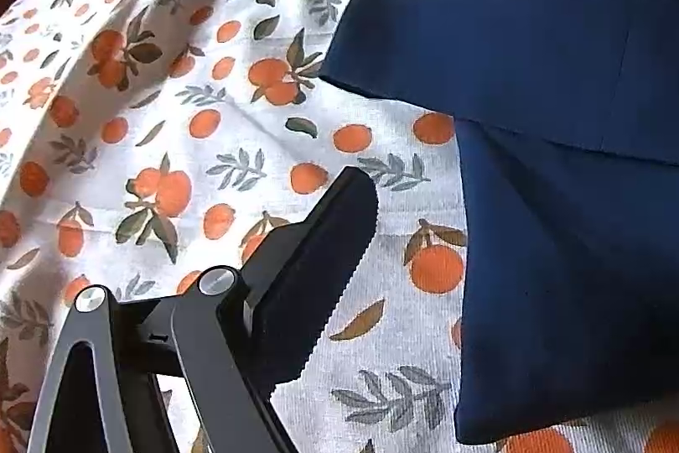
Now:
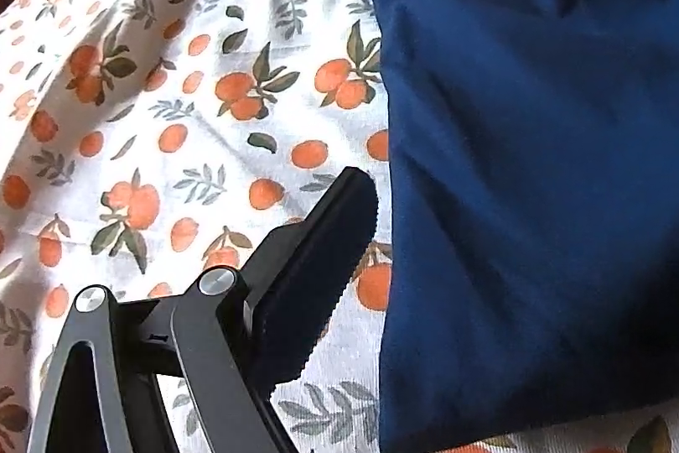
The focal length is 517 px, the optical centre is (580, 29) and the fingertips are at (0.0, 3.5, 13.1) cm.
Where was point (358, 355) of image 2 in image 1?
[416, 338]
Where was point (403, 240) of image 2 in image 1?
[477, 217]
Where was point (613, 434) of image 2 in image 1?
out of view
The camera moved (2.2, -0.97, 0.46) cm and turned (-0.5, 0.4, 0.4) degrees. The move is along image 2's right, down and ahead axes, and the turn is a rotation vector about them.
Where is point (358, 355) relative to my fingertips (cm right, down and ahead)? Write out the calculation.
In image 1: (416, 338)
Lens distortion: too large to triangulate
Estimated depth ≈ 14.4 cm
Right of the camera ≈ -7.9 cm
Down from the camera ≈ 11.5 cm
Offset = (right, down, depth) - fingertips = (-7.9, 11.5, 14.4) - (0.0, 3.5, 13.1) = (-7.9, 8.0, 1.3) cm
Would closing now pinch that exact spot? no
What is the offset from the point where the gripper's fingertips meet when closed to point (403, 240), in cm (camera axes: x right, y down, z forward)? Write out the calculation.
In image 1: (477, 217)
Lens distortion: too large to triangulate
Estimated depth ≈ 14.6 cm
Right of the camera ≈ -5.6 cm
Down from the camera ≈ 6.6 cm
Offset = (right, down, depth) - fingertips = (-5.6, 6.6, 14.6) - (0.0, 3.5, 13.1) = (-5.6, 3.1, 1.5) cm
Would closing now pinch that exact spot? no
